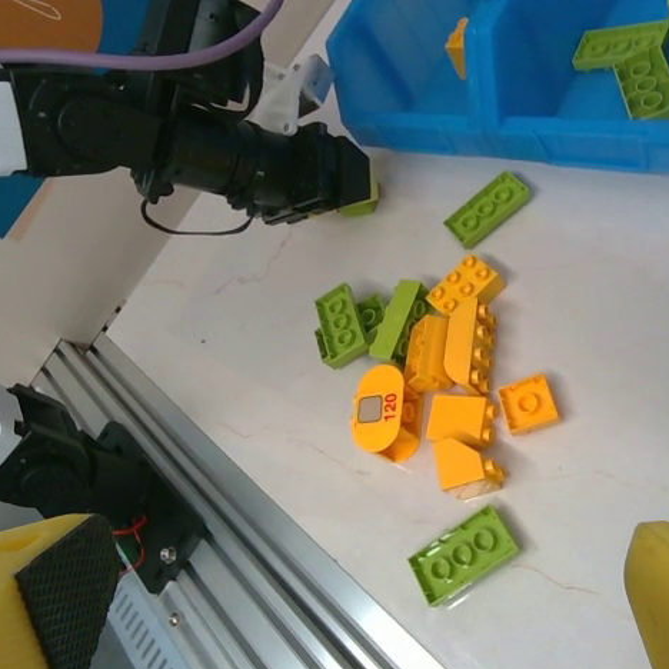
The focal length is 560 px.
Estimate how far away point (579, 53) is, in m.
0.441
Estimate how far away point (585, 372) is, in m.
0.352
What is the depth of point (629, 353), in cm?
34.2
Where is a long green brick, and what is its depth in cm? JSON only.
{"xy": [602, 49], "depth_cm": 42.8}
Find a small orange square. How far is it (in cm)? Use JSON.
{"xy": [529, 408], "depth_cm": 35.5}
